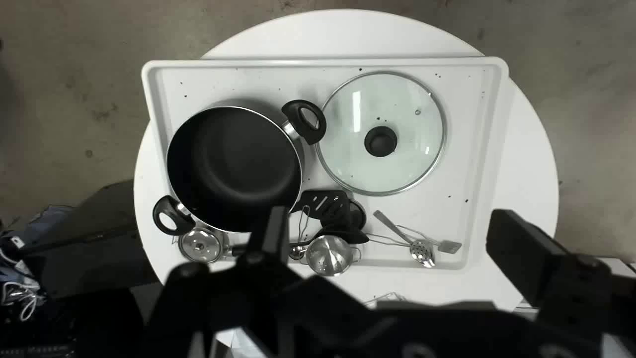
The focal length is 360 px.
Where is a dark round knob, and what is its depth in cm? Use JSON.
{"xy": [380, 139], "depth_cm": 67.8}
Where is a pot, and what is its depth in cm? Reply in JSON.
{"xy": [235, 162], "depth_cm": 76.4}
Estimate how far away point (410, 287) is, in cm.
86.5
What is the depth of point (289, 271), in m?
0.11
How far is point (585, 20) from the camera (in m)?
1.25
